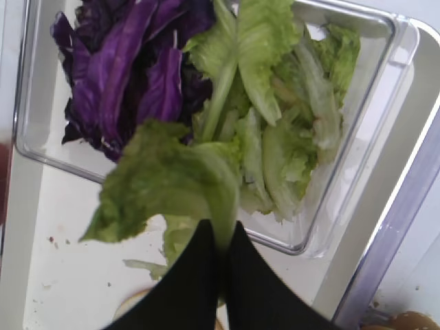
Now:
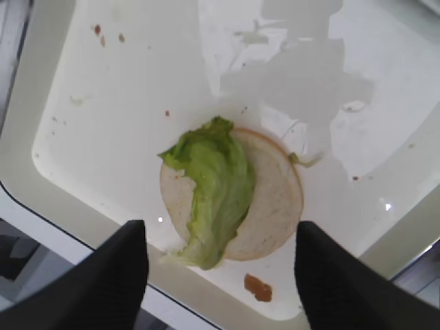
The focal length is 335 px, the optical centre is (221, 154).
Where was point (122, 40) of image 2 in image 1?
[66, 244]
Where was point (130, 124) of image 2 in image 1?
[85, 298]
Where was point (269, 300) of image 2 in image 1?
out of view
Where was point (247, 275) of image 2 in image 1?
out of view
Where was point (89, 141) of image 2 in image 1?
[60, 315]
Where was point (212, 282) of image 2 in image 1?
out of view
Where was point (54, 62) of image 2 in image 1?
[25, 266]
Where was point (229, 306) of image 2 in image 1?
out of view
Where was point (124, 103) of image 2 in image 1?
[78, 284]
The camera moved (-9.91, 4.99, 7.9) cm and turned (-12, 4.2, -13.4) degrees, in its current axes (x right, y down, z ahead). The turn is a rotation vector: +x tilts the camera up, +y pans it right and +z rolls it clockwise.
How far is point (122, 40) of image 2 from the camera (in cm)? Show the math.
In image 1: (66, 244)
Lens distortion: small
With the camera's turn undone = (66, 244) rotated by (12, -4.2, 13.4) degrees = (30, 133)
Disparity in y = 133 - 40 = 93 px
Pixels from centre = 133 - 154 = -21 px
Depth = (focal length * move down - pixels from centre * move ahead) / disparity = (335 * 4.99 - (-21) * 7.9) / 93 = (1671.65 - (-165.9)) / 93 = 1837.55 / 93 = 19.8 cm
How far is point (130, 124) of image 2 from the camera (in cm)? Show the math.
In image 1: (85, 298)
Lens distortion: small
With the camera's turn undone = (85, 298) rotated by (12, -4.2, 13.4) degrees = (43, 188)
Disparity in x = 43 - 130 = -87 px
Pixels from centre = 43 - 221 = -178 px
Depth = (focal length * move right - pixels from centre * move ahead) / disparity = (335 * (-9.91) - (-178) * 7.9) / (-87) = (-3319.85 - (-1406.2)) / (-87) = -1913.65 / (-87) = 22.0 cm
